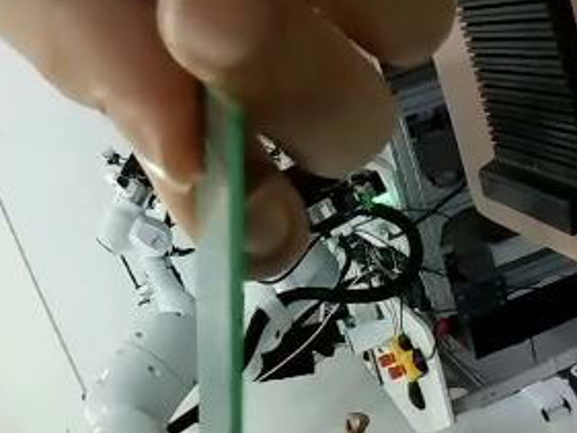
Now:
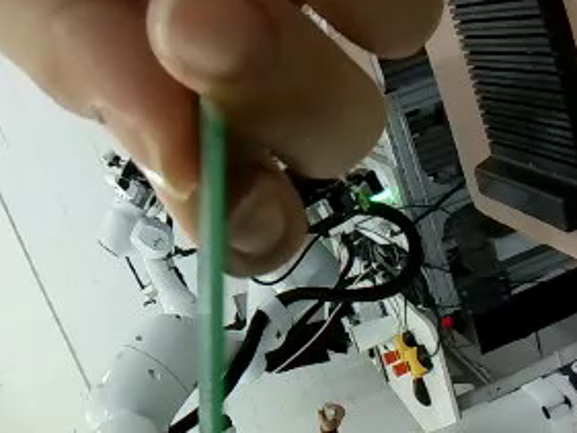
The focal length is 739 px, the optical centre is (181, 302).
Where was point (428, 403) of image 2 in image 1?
[422, 406]
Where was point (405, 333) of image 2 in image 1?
[401, 336]
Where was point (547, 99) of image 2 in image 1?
[554, 102]
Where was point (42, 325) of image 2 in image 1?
[35, 323]
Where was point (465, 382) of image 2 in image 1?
[459, 387]
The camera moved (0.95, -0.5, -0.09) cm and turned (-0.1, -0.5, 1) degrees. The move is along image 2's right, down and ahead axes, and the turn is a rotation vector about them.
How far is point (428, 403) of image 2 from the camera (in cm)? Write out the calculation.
Same point in image 1: (422, 406)
Lens distortion: too large to triangulate
Depth by eye ≈ 215.9 cm
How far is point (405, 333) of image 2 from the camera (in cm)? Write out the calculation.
Same point in image 1: (401, 336)
Lens distortion: too large to triangulate
Depth by eye ≈ 210.6 cm
